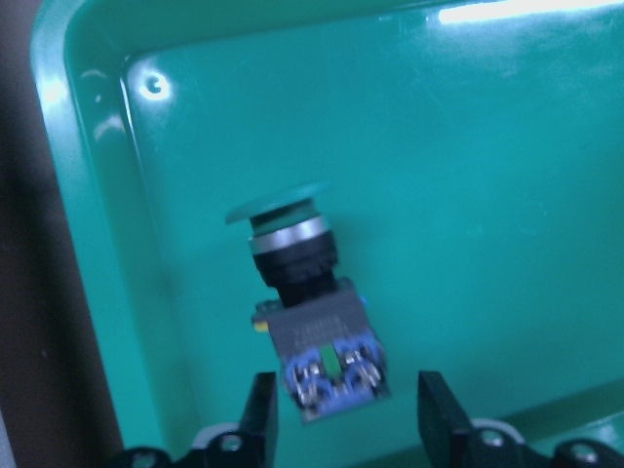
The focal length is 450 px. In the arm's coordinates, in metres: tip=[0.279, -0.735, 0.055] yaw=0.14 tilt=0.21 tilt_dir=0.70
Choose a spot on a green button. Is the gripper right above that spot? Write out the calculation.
Green button: pixel (307, 303)
Spot straight below the gripper: (348, 400)
Offset right in the image ≈ -0.013 m
Offset up in the image ≈ 0.033 m
Image right, in the arm's axes = (cos(yaw), sin(yaw)) = (cos(0.14), sin(0.14)) = (0.990, 0.140)
Image up, in the arm's axes = (-sin(yaw), cos(yaw)) = (-0.140, 0.990)
Move = offset right * image right + offset up * image up = -0.013 * (0.990, 0.140) + 0.033 * (-0.140, 0.990) = (-0.017, 0.031) m
Goal = tip + move = (0.279, -0.735) + (-0.017, 0.031) = (0.262, -0.704) m
Distance to move = sqrt((-0.017)^2 + 0.031^2) = 0.035 m
Lined up (within 0.02 m)? 0.035 >= 0.02, so no
